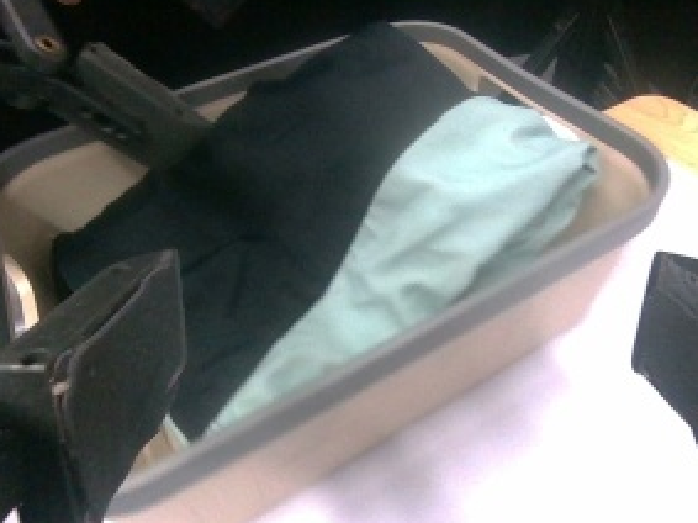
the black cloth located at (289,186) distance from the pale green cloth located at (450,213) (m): 0.07
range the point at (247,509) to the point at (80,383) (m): 0.17
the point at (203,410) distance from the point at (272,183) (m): 0.10
